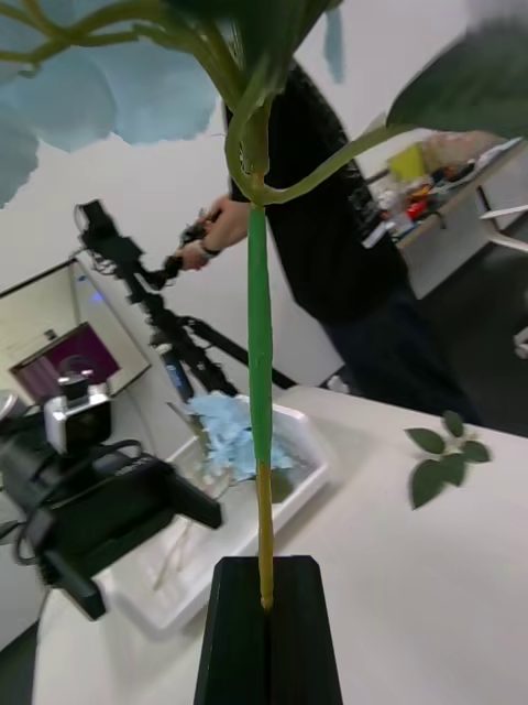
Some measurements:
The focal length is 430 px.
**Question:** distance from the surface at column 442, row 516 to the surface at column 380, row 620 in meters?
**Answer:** about 0.14 m

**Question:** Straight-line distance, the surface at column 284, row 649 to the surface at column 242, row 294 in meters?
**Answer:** about 2.37 m

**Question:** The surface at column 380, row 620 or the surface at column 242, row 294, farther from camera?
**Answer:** the surface at column 242, row 294

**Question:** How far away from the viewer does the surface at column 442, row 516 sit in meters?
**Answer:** about 0.52 m

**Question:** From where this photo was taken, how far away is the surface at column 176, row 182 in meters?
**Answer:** about 2.12 m

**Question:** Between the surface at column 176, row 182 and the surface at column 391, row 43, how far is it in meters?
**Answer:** about 1.49 m

